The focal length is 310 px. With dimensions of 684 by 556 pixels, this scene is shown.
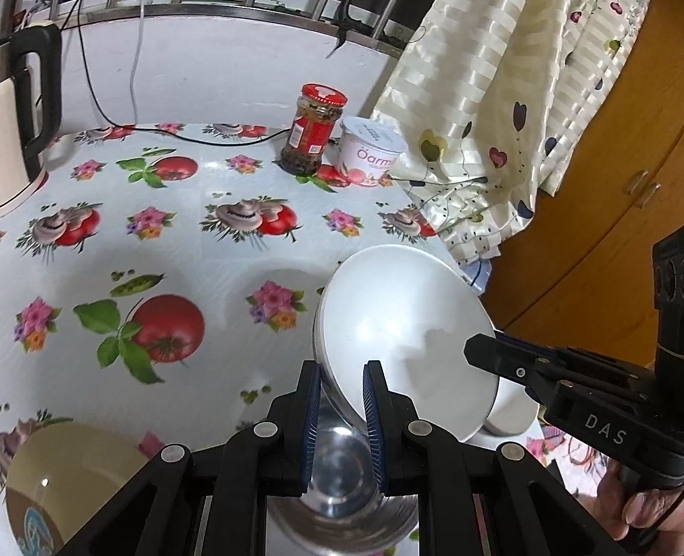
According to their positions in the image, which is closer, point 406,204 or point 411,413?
point 411,413

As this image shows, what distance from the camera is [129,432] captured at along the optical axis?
0.163m

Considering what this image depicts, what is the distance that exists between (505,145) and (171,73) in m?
0.734

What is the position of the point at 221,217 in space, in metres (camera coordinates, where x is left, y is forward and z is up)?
(0.141, 0.333, 0.071)

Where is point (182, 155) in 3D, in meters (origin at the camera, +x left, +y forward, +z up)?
(0.238, 0.386, 0.186)

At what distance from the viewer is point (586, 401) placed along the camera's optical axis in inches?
3.13

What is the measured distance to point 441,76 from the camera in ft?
1.652

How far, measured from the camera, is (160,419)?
181 millimetres

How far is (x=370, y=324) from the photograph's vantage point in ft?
0.574

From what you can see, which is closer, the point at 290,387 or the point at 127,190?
the point at 290,387

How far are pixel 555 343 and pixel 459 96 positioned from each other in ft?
2.688

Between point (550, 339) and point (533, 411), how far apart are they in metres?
0.794

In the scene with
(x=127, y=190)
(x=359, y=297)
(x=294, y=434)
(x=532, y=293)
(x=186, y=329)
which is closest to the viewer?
(x=294, y=434)

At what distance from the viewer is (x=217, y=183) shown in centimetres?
37.1

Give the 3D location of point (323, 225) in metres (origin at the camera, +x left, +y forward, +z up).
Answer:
(0.024, 0.389, 0.067)

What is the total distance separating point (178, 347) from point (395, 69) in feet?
2.104

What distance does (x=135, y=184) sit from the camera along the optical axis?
1.043 ft

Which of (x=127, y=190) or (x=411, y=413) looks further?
(x=127, y=190)

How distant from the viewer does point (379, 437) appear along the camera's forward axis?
76mm

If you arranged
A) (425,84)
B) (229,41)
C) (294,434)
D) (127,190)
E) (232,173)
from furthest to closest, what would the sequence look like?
(425,84) > (229,41) > (232,173) > (127,190) > (294,434)

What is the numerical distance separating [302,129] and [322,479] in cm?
41.2

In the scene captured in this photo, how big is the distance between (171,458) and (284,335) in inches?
8.23

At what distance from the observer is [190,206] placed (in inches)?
12.86
